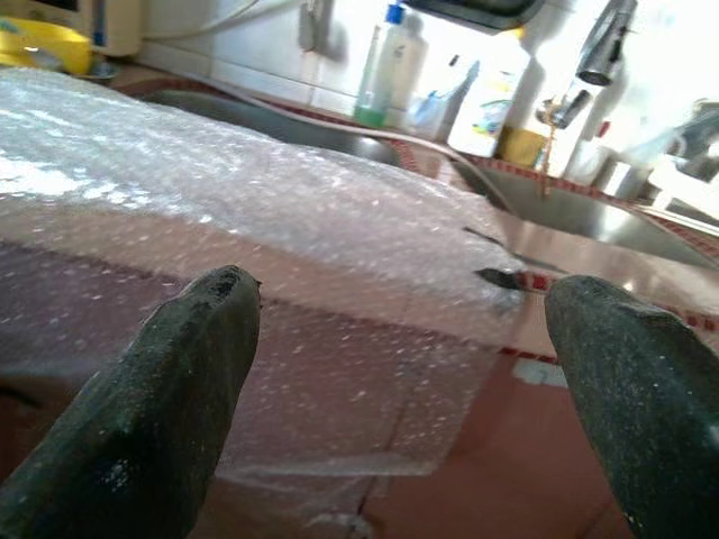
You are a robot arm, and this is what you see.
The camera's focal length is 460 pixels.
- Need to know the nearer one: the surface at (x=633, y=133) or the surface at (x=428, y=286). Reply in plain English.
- Should be the surface at (x=428, y=286).
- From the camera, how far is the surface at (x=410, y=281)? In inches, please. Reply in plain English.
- Roughly 14.1 inches from the viewpoint.
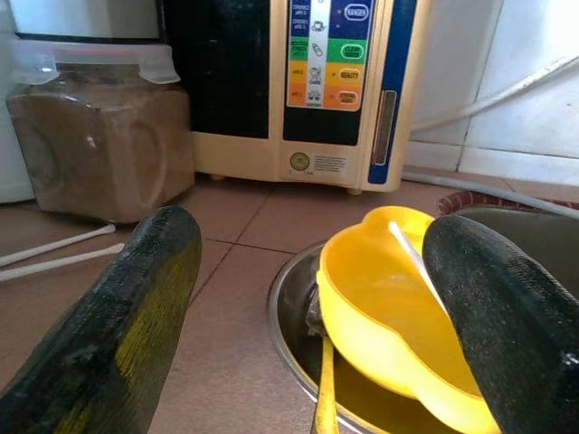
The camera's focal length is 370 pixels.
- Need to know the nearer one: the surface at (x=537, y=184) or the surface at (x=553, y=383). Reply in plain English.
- Should be the surface at (x=553, y=383).
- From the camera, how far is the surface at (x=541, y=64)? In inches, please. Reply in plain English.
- Roughly 16.9 inches from the viewpoint.
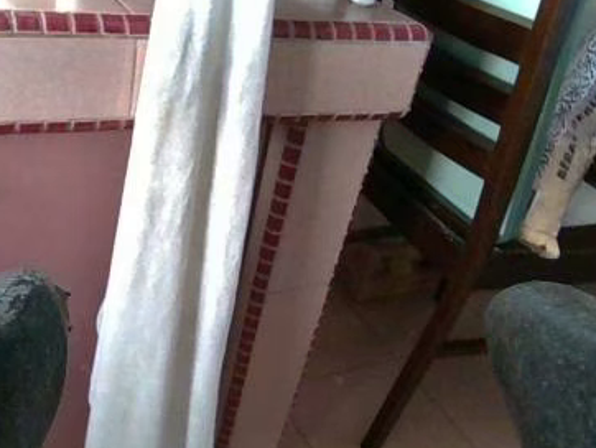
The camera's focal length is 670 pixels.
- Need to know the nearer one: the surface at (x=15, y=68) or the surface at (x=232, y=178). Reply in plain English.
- Should be the surface at (x=15, y=68).
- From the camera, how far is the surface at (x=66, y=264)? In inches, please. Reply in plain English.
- Roughly 24.3 inches from the viewpoint.
